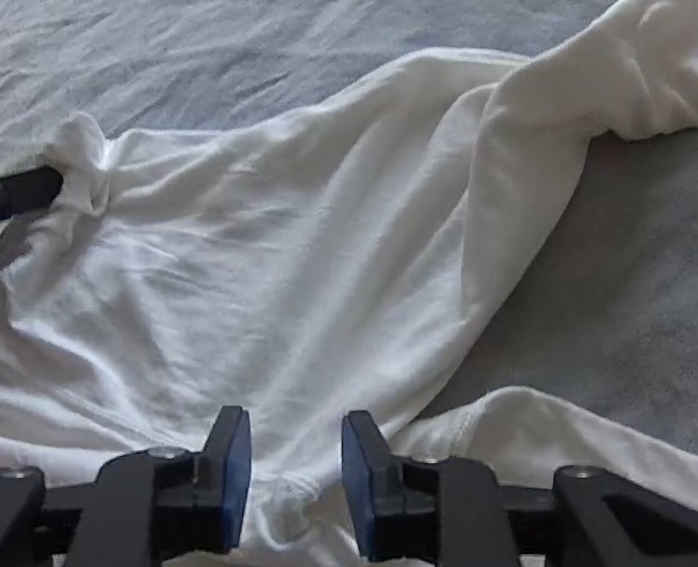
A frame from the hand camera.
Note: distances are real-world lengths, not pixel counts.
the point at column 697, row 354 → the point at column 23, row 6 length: 542 mm
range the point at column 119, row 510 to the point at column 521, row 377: 152 mm
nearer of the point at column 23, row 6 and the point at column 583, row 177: the point at column 583, row 177
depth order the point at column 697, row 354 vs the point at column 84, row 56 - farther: the point at column 84, row 56
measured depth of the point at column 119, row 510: 77 mm
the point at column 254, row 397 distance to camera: 230 mm
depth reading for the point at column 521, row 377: 206 mm
